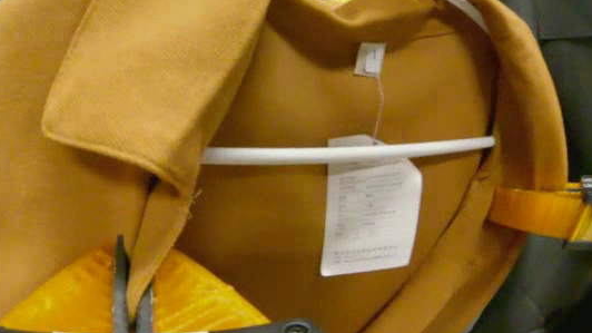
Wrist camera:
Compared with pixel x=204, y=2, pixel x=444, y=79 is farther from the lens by 96 mm.
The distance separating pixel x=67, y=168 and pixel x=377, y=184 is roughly 147 mm.
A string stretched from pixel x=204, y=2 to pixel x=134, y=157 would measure 53 mm.
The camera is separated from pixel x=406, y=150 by 180 mm.
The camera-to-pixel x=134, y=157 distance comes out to 81 mm.
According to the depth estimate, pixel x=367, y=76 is 172 mm from the camera.
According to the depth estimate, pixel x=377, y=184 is 189 mm from the camera.
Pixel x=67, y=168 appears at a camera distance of 95 mm.
